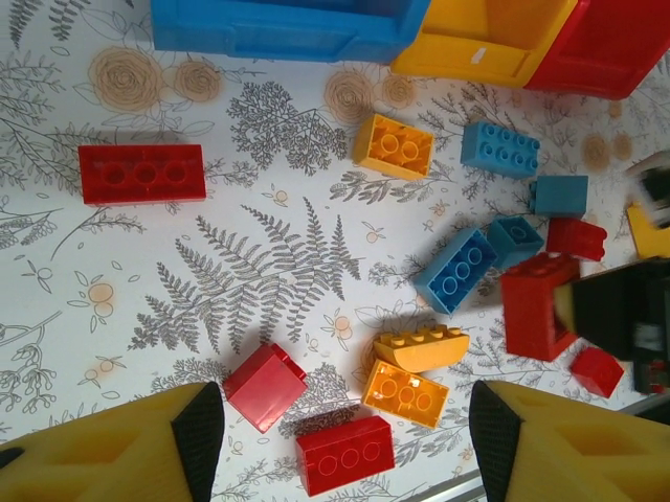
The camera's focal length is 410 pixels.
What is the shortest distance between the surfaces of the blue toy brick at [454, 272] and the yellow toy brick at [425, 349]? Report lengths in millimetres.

Approx. 8 millimetres

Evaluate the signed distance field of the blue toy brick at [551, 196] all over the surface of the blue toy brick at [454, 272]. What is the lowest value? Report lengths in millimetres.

Approx. 64 millimetres

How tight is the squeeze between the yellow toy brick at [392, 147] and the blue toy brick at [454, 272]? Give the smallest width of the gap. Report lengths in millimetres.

Approx. 55 millimetres

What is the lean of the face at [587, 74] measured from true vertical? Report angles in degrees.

Approx. 39 deg

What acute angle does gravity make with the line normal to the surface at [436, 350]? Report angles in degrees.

Approx. 1 deg

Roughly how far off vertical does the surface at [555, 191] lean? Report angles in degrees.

Approx. 41 deg

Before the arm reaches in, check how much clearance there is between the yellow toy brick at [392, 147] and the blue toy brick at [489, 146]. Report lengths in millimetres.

Approx. 46 millimetres

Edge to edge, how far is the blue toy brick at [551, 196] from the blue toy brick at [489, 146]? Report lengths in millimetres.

Approx. 13 millimetres

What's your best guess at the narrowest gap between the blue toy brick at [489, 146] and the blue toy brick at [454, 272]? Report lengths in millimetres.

Approx. 53 millimetres

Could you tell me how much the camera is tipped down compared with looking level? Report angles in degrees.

Approx. 69 deg

